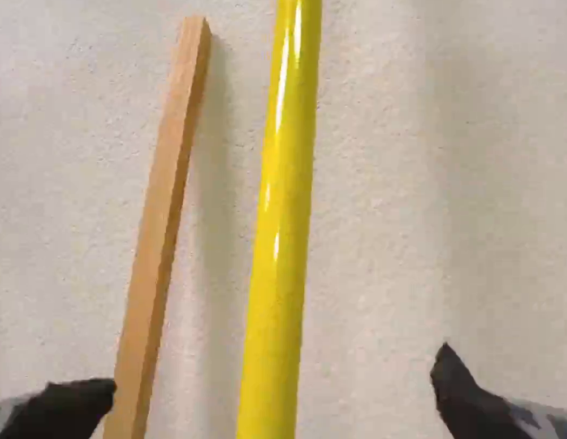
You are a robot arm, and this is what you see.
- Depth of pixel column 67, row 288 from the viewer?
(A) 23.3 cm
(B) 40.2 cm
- B
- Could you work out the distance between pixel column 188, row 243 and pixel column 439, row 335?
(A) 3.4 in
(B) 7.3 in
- B
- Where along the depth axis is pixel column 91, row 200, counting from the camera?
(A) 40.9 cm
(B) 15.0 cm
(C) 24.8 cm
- A
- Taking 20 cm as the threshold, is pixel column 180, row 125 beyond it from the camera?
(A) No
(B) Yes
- B
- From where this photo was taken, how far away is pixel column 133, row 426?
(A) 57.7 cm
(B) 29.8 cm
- B
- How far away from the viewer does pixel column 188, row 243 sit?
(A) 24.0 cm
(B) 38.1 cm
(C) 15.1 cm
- B
